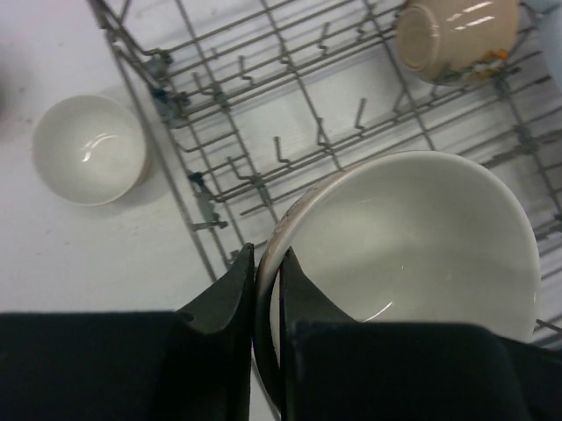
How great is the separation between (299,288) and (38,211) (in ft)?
1.391

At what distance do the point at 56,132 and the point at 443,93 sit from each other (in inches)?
17.59

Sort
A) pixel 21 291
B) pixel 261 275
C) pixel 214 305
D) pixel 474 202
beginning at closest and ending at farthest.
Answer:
pixel 214 305 < pixel 261 275 < pixel 474 202 < pixel 21 291

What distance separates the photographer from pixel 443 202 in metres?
0.154

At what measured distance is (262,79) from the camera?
0.413 meters

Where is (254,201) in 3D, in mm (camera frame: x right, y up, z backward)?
(-39, 14, -411)

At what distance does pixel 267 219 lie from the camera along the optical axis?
411 mm

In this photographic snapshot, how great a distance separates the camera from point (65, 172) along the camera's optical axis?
1.250 ft

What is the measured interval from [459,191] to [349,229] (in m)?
0.057

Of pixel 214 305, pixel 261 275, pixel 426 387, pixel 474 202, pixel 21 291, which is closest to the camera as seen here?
pixel 426 387

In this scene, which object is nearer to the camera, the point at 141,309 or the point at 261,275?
the point at 261,275

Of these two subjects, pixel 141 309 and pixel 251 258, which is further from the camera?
pixel 141 309

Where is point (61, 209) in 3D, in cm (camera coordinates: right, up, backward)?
(-26.6, 0.5, -40.1)

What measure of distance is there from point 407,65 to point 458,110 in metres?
0.110

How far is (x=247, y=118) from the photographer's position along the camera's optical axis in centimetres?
41.0

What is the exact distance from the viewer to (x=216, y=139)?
0.404 m

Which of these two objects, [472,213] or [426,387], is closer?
[426,387]

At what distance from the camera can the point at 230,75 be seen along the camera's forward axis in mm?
411

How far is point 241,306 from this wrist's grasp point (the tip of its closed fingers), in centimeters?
5.7

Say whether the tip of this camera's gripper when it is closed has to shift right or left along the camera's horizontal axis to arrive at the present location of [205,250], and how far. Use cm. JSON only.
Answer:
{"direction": "left", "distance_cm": 8.9}

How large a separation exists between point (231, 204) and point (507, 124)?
35.3cm

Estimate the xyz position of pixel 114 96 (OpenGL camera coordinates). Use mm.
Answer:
(-206, 140, -407)

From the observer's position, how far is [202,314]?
0.079 metres

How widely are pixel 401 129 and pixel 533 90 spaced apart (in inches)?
6.70

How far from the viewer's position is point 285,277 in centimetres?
10.7

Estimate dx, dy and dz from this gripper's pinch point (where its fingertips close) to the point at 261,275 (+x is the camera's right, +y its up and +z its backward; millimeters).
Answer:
(-1, 3, 30)

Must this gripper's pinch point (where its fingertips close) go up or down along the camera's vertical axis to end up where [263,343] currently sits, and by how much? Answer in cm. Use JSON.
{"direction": "down", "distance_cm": 1.9}
